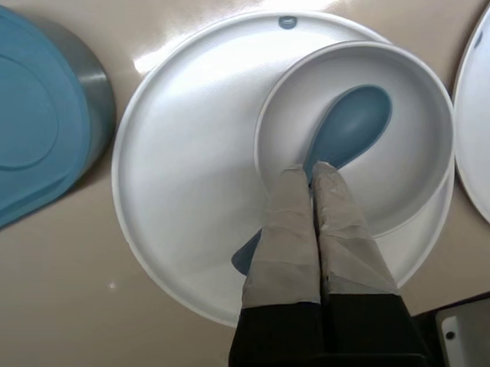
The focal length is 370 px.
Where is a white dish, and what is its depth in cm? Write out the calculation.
Location: (190, 198)
Edge pixels: (149, 275), (289, 13)
Span in pixels = sqrt((289 - 149)**2 + (275 - 13)**2) = 297 px
Real span ~ 20.9 cm
Distance from the camera = focal length * real span / span in pixels = 370 * 20.9 / 297 = 26.0 cm
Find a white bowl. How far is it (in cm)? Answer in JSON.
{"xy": [396, 176], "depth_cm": 24.1}
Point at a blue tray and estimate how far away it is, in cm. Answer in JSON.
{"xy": [12, 107], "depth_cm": 22.4}
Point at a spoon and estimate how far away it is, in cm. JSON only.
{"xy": [352, 125], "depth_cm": 22.8}
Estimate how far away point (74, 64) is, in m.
0.21
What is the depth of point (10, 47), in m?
0.21
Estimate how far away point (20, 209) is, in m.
0.24
